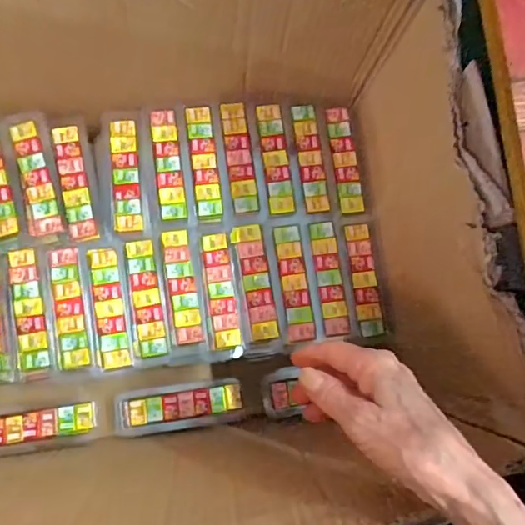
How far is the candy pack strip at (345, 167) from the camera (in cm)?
55.2
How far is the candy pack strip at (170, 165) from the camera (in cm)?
54.3
